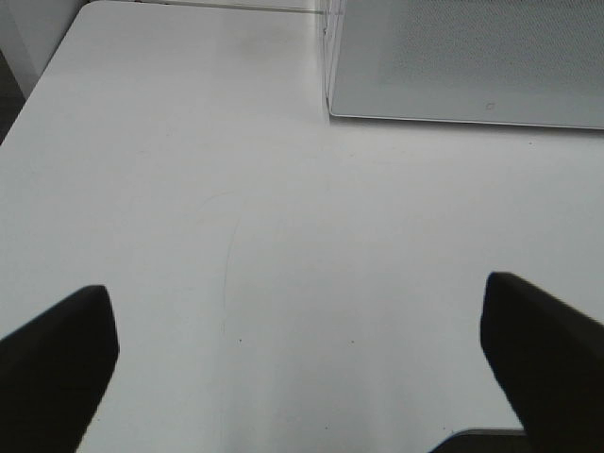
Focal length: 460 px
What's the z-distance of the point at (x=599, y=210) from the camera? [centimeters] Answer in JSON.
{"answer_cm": 47.6}

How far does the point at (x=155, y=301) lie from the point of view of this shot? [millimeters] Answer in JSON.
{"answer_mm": 384}

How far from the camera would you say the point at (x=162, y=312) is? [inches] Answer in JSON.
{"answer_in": 14.9}

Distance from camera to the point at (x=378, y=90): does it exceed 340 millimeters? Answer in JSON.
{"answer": true}

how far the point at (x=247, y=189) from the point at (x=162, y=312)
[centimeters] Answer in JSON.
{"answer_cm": 14.9}

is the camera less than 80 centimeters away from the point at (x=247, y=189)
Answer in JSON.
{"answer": true}

